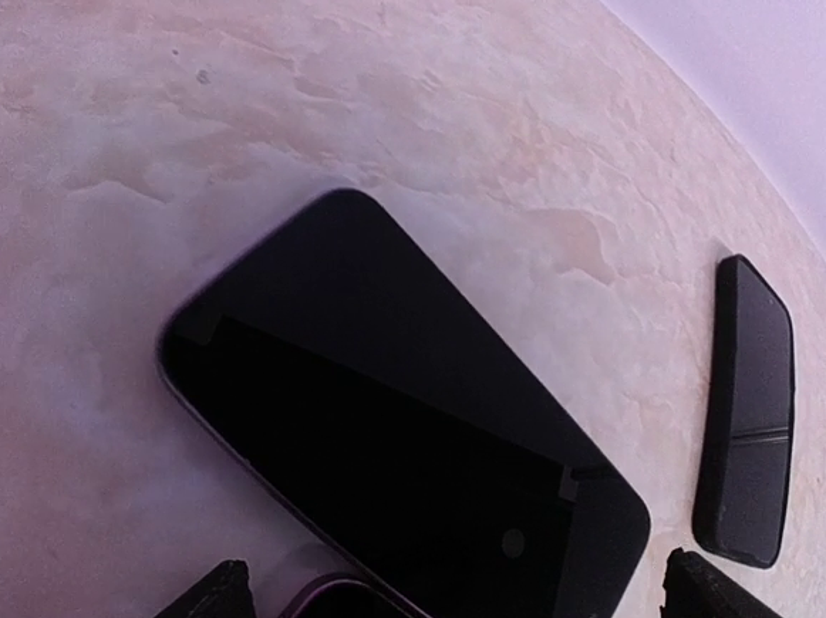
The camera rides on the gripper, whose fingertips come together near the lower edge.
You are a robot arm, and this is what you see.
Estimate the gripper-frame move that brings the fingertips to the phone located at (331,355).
Left 28 millimetres, up 35 millimetres and forward 37 millimetres
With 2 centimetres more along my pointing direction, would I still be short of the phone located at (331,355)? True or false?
True
